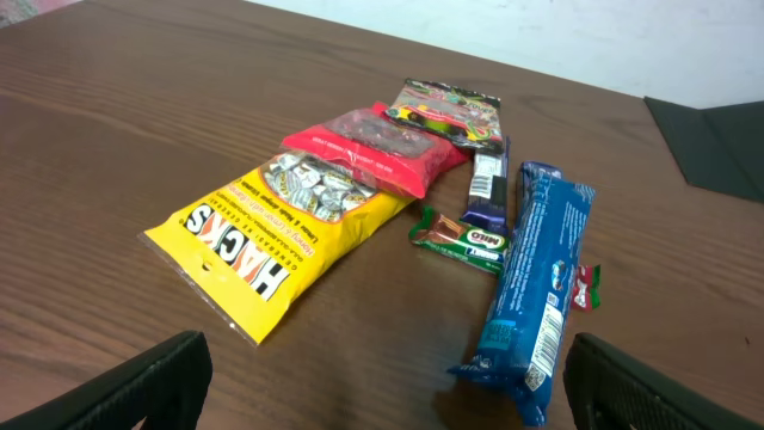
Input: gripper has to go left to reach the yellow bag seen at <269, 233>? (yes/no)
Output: yes
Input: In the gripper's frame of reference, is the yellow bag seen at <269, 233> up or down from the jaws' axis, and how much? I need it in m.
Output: down: 0.049
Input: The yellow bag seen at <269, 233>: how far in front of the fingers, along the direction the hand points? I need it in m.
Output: 0.149
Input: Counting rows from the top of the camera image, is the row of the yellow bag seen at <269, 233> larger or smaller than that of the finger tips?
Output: smaller
